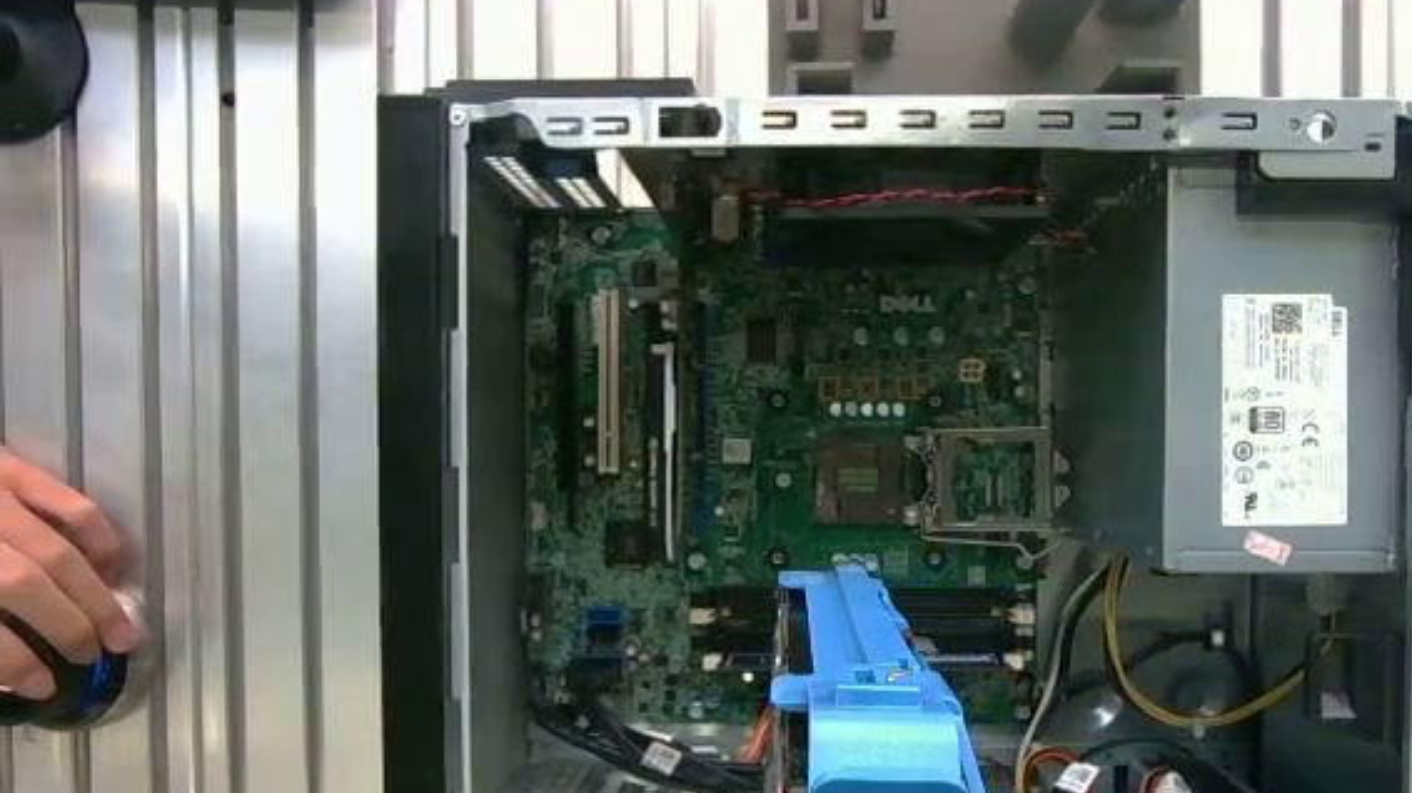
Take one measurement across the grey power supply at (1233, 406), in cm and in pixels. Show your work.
Real span: about 13.4 cm
Edges: (1233, 168), (1233, 569)
Span in pixels = 569 - 168 = 401 px
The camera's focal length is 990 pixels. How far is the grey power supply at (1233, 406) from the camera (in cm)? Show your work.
Depth = focal length * real span / span in pixels = 990 * 13.4 / 401 = 33.1 cm
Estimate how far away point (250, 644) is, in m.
0.496
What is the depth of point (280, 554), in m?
0.495
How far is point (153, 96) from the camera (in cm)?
49.2
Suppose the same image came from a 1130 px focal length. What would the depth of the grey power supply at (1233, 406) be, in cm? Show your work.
Depth = focal length * real span / span in pixels = 1130 * 13.4 / 401 = 37.8 cm
